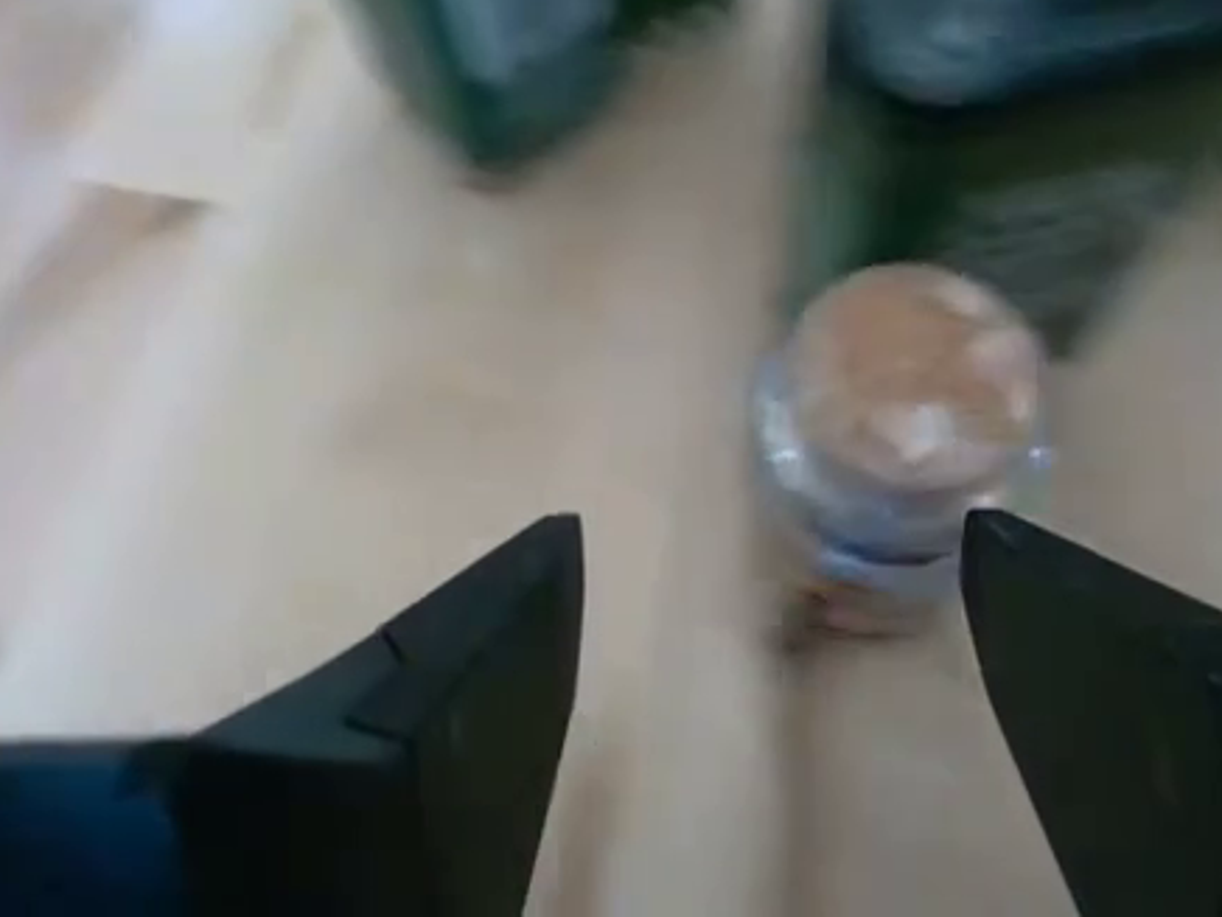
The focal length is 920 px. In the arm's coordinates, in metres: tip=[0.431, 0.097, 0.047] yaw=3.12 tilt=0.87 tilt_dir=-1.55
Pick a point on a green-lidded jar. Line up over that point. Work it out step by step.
Green-lidded jar: pixel (1058, 37)
Going straight down, the gripper lands at: (763, 666)
Error right in the image ≈ 0.034 m
Error up in the image ≈ 0.051 m
Image right, in the arm's axes = (cos(yaw), sin(yaw)) = (cos(3.12), sin(3.12)) = (-1.000, 0.022)
Image up, in the arm's axes = (-sin(yaw), cos(yaw)) = (-0.022, -1.000)
Move = error right × image right + error up × image up = 0.034 × (-1.000, 0.022) + 0.051 × (-0.022, -1.000) = (-0.035, -0.050) m
Target = tip + move = (0.431, 0.097) + (-0.035, -0.050) = (0.396, 0.047) m
Length of the move = √((-0.035)² + (-0.050)²) = 0.061 m
Lined up already (within 0.02 m)? 0.061 ≥ 0.02, so no
